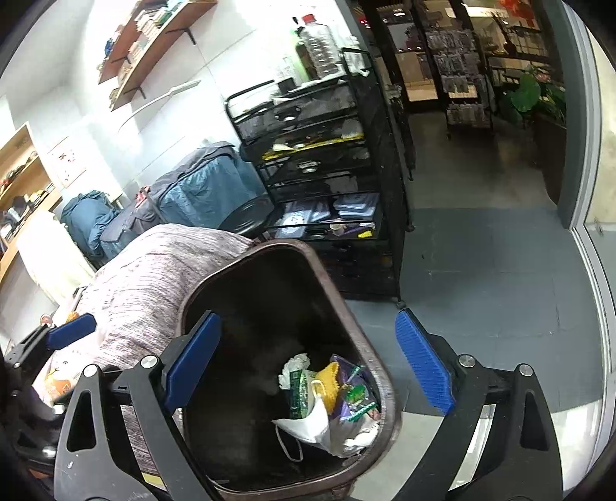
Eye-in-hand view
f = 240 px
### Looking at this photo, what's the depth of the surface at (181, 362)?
~7.1 centimetres

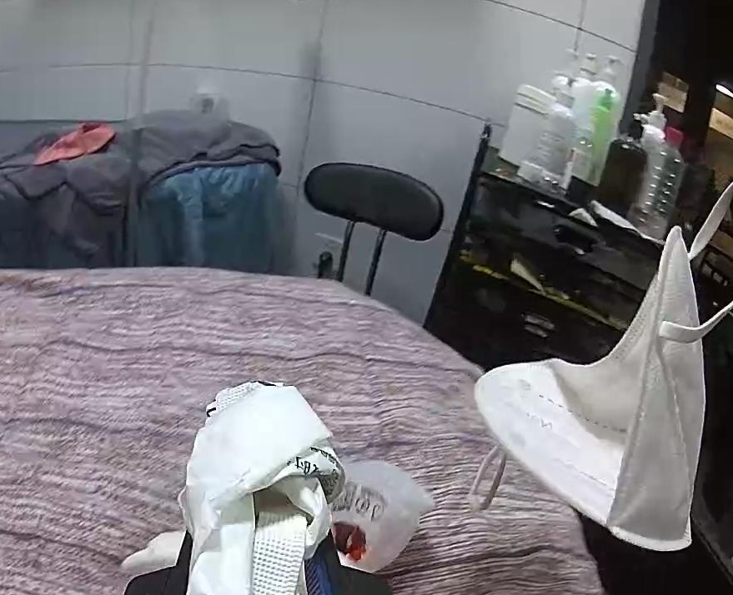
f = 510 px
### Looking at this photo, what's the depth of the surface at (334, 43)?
~117.3 centimetres

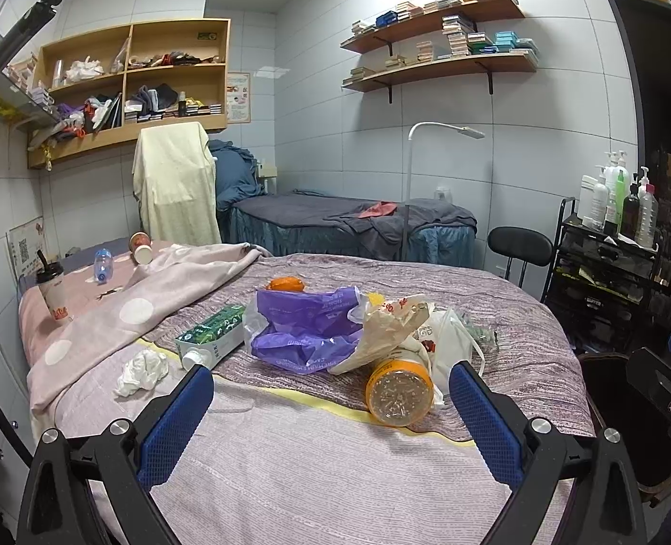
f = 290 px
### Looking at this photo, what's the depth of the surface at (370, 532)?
~13.3 centimetres

